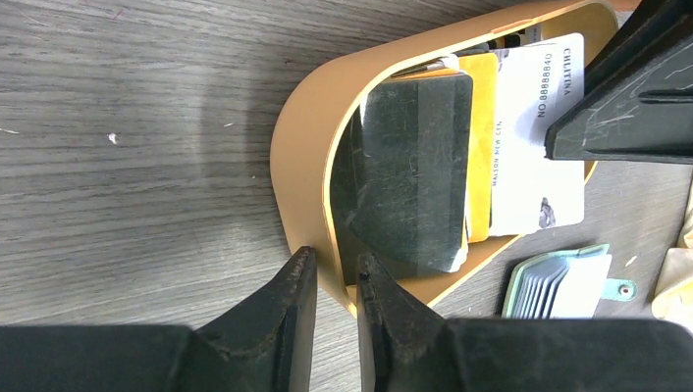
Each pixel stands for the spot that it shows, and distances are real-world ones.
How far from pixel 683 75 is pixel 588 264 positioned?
0.246m

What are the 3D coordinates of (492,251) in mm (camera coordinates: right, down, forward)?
(68, 26, 198)

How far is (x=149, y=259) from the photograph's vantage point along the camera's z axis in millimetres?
142

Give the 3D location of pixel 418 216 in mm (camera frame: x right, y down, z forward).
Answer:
(27, 8, 161)

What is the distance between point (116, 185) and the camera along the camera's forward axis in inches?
5.09

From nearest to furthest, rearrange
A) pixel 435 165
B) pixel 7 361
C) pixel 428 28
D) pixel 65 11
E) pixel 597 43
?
pixel 7 361 < pixel 65 11 < pixel 435 165 < pixel 428 28 < pixel 597 43

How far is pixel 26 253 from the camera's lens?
4.70 inches

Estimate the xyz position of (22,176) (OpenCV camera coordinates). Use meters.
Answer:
(-0.089, -0.005, 0.114)

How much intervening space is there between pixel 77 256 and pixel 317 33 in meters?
0.111

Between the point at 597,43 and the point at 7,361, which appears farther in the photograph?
the point at 597,43

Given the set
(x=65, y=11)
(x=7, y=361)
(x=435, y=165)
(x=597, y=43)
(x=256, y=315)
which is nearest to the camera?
(x=7, y=361)

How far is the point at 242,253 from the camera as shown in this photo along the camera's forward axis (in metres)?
0.164

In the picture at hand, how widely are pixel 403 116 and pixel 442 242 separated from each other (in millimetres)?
56

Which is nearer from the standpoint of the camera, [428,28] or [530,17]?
[530,17]

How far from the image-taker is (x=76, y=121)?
0.387 feet

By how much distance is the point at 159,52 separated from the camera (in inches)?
4.98

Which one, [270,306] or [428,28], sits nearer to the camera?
[270,306]

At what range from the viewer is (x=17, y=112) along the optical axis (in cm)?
10.9

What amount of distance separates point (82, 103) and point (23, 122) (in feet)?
0.050

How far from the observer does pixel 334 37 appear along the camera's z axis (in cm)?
16.2

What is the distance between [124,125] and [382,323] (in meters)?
0.098

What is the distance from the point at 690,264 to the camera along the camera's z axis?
0.553 metres

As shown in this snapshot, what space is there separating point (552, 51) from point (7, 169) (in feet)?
0.603
